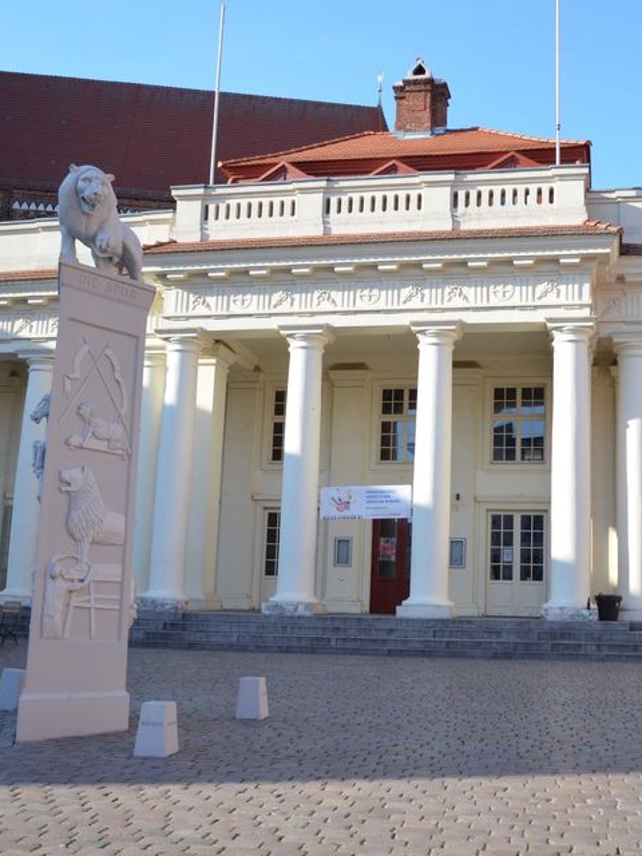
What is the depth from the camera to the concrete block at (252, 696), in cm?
955.5
